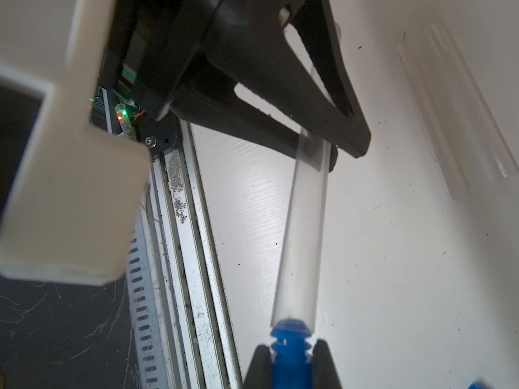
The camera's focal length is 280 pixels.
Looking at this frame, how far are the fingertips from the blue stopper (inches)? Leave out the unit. 0.5
